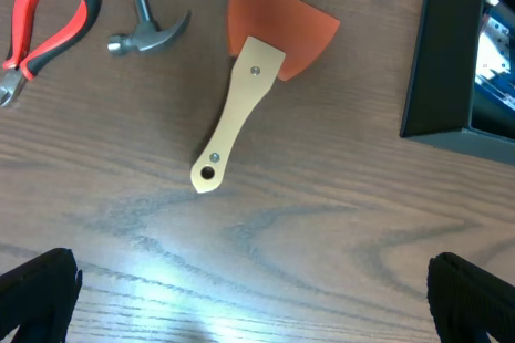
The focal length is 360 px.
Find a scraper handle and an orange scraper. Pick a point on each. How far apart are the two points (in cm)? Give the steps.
Scraper handle: at (257, 65), depth: about 28.4 cm
Orange scraper: at (279, 31), depth: about 29.6 cm
Offset in the image plane: about 3.6 cm
Depth offset = 29.6 - 28.4 = 1.2 cm
Straight-line distance = sqrt(offset in the image plane^2 + depth offset^2) = sqrt(3.6^2 + 1.2^2) = 3.8 cm
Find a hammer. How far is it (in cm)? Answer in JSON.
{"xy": [148, 39], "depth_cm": 27.8}
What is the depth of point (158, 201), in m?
0.282
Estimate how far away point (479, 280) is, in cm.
7.6
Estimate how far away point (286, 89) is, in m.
0.302
